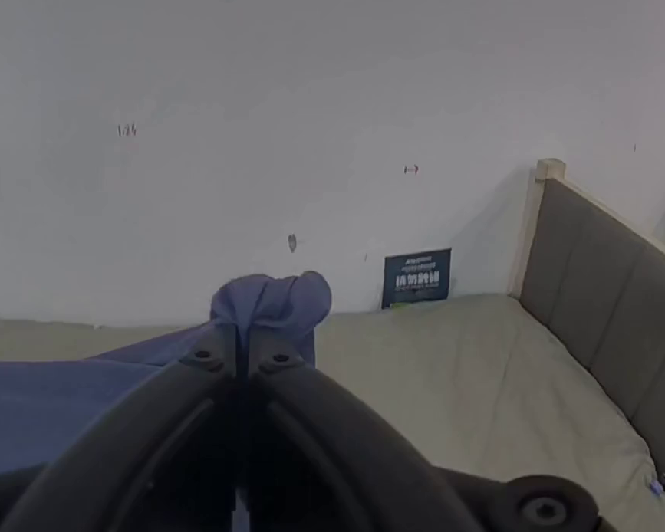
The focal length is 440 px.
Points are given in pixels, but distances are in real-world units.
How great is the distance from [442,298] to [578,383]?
430mm

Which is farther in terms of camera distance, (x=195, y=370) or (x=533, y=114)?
(x=533, y=114)

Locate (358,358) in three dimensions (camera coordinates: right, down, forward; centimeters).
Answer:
(5.8, 19.6, 92.4)

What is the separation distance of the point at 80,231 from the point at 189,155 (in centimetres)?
31.7

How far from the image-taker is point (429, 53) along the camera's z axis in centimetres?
81.6

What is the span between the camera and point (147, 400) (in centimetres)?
7.8

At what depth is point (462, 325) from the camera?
100.4cm

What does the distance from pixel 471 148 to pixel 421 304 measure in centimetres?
39.3

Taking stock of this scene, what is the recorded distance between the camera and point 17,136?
72.5 centimetres

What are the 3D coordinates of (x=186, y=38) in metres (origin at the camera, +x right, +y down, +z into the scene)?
(-0.271, -0.423, 0.705)

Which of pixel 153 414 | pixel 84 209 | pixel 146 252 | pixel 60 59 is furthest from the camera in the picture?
pixel 146 252

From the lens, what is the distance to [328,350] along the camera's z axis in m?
0.943

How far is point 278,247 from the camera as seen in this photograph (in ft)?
3.204

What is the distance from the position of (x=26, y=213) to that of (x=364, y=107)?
0.792 meters

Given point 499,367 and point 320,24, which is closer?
point 320,24

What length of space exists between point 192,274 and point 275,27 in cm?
57.4

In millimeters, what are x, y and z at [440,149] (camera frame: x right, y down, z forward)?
(245, -247, 933)

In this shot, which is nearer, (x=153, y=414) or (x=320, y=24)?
(x=153, y=414)

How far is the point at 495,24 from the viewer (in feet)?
2.658

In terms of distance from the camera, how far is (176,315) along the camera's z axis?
1020 millimetres

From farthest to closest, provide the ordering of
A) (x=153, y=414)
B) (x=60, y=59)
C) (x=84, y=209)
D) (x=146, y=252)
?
(x=146, y=252) → (x=84, y=209) → (x=60, y=59) → (x=153, y=414)

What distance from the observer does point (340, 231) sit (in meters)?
0.986

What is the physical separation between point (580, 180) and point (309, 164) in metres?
0.748
